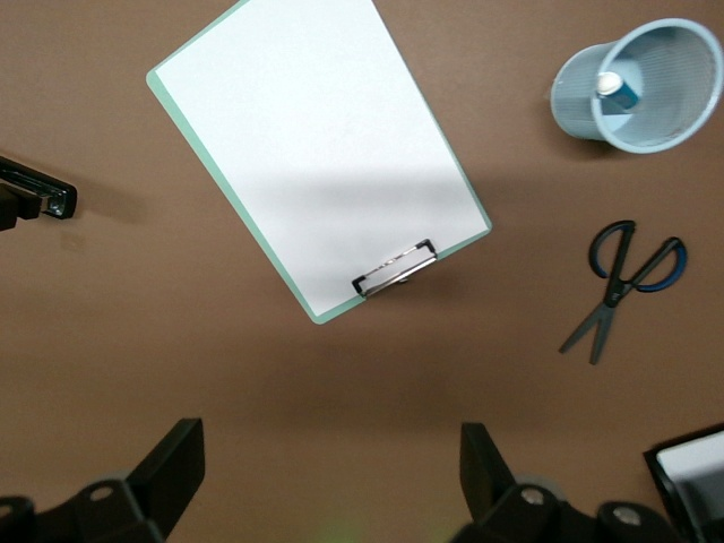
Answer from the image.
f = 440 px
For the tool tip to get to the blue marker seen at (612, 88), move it 18.2 centimeters right, 17.0 centimeters up and 15.3 centimeters forward.
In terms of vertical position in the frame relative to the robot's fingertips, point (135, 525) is further down.
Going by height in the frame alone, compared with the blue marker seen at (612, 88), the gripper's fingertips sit lower.
